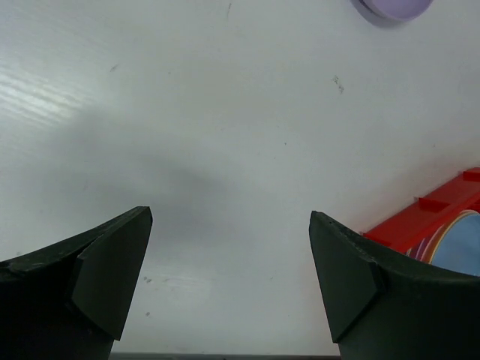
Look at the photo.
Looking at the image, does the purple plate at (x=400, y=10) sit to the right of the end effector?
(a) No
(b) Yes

(b)

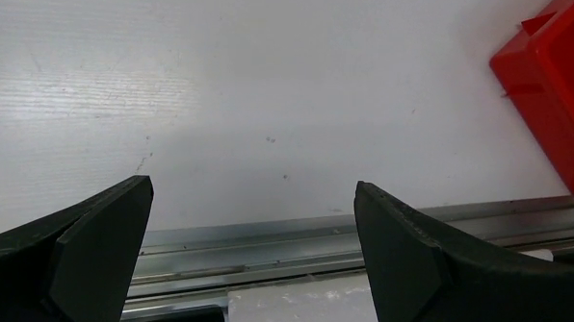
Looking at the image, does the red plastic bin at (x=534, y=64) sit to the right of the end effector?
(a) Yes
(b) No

(a)

